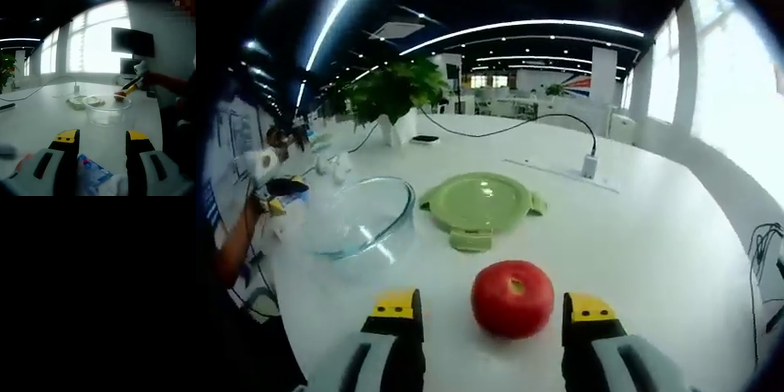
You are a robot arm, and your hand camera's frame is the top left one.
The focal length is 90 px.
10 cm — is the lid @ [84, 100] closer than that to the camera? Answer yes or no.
no

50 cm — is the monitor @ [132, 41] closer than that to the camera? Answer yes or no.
no

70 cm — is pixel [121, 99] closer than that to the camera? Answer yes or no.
yes

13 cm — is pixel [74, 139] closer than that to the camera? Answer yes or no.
yes

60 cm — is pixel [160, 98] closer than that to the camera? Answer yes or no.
no

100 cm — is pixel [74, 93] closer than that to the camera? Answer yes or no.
yes

